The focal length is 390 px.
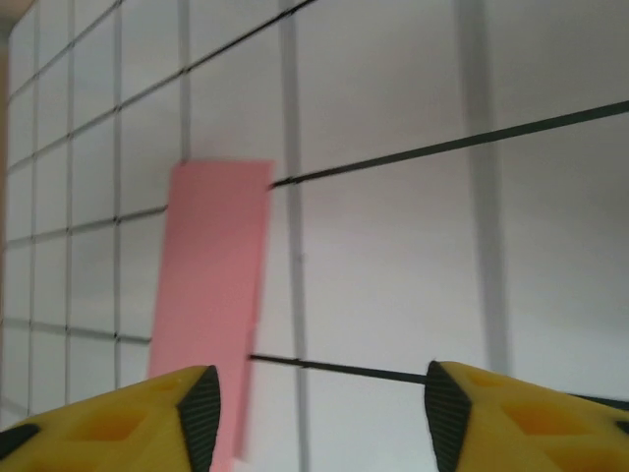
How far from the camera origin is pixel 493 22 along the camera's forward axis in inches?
6.15

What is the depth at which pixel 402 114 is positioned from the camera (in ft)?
0.586

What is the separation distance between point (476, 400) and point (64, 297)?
434 millimetres

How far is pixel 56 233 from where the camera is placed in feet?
1.358

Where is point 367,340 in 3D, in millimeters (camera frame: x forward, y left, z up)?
(185, -25, -48)

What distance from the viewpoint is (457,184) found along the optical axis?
6.40 inches

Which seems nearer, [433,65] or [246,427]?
[433,65]

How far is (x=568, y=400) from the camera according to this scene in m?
0.069

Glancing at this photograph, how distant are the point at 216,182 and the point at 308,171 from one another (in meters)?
0.076

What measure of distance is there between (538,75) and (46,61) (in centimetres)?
52.5

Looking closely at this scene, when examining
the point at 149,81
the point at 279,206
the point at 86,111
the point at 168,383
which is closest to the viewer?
the point at 168,383

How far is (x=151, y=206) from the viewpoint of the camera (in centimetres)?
30.2

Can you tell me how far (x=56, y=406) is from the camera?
0.395m

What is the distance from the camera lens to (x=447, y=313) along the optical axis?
0.163 meters

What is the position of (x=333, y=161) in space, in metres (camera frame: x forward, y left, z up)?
(0.201, -0.010, 0.040)

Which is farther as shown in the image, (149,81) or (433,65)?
(149,81)

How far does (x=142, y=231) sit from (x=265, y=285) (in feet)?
0.466
